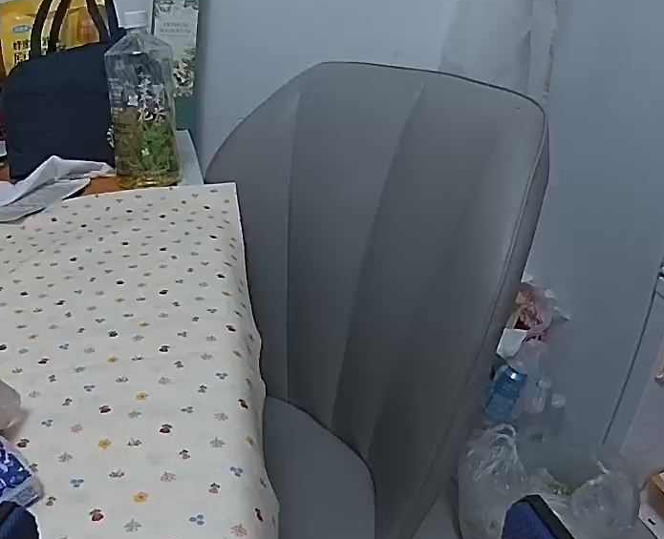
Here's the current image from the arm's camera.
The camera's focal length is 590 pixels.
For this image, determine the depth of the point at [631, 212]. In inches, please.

Around 38.4in.

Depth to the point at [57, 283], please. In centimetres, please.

The camera is 48.9cm from the point at [57, 283].

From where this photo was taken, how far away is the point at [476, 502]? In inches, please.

40.2in from the camera.

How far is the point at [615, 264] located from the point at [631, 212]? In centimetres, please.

About 11.2cm.

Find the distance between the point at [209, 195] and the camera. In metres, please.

I'd say 0.682m.

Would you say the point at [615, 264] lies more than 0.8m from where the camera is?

yes

